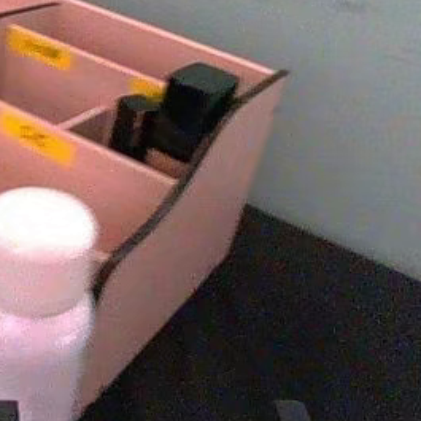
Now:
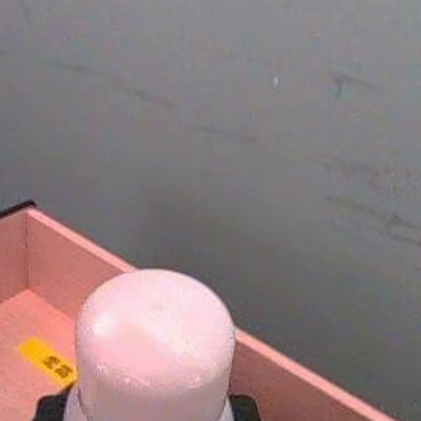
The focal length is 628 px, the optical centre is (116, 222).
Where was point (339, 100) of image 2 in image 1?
out of view
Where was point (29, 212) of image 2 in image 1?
out of view
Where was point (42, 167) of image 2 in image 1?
out of view
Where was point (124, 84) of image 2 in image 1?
out of view
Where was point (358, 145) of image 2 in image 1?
out of view
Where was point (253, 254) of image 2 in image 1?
hidden
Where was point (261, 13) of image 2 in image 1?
out of view
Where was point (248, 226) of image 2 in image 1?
out of view
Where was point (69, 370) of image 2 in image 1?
out of view
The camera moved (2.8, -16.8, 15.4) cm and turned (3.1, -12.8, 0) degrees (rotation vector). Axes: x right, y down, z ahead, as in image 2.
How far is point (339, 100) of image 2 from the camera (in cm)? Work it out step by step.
In image 1: out of view, so can't triangulate
Depth ≈ 29.6 cm
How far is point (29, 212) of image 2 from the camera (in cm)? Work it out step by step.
In image 1: out of view, so can't triangulate
Depth ≈ 33.7 cm
